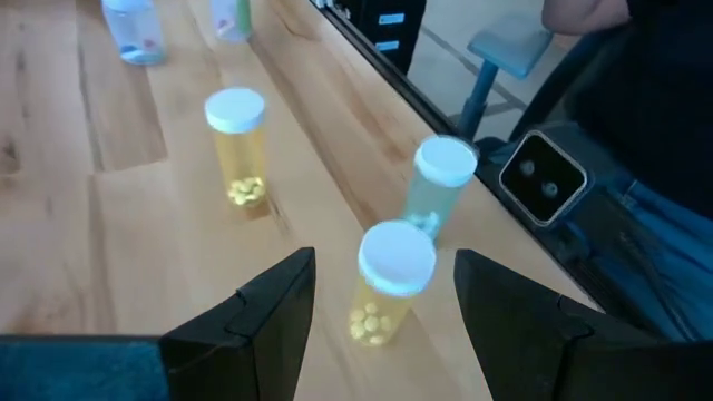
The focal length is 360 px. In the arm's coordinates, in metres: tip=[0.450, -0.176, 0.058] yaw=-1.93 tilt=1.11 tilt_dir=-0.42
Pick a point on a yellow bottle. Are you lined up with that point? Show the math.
Yellow bottle: at (397, 251)
Spot straight below the gripper: (385, 288)
Error right in the image ≈ 0.005 m
Error up in the image ≈ 0.013 m
Image right, in the arm's axes = (cos(yaw), sin(yaw)) = (cos(-1.93), sin(-1.93)) = (-0.352, -0.936)
Image up, in the arm's axes = (-sin(yaw), cos(yaw)) = (0.936, -0.352)
Move = error right × image right + error up × image up = 0.005 × (-0.352, -0.936) + 0.013 × (0.936, -0.352) = (0.010, -0.009) m
Target = tip + move = (0.450, -0.176) + (0.010, -0.009) = (0.460, -0.185) m
Length of the move = √(0.010² + (-0.009)²) = 0.013 m
Lined up (within 0.02 m)? 0.013 < 0.02, so yes
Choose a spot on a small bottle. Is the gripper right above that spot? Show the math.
Small bottle: at (236, 104)
Spot straight below the gripper: (385, 288)
Error right in the image ≈ -0.067 m
Error up in the image ≈ 0.087 m
Image right, in the arm's axes = (cos(yaw), sin(yaw)) = (cos(-1.93), sin(-1.93)) = (-0.352, -0.936)
Image up, in the arm's axes = (-sin(yaw), cos(yaw)) = (0.936, -0.352)
Move = error right × image right + error up × image up = -0.067 × (-0.352, -0.936) + 0.087 × (0.936, -0.352) = (0.105, 0.032) m
Target = tip + move = (0.450, -0.176) + (0.105, 0.032) = (0.555, -0.144) m
Length of the move = √(0.105² + 0.032²) = 0.110 m
Lined up (within 0.02 m)? 0.110 ≥ 0.02, so no
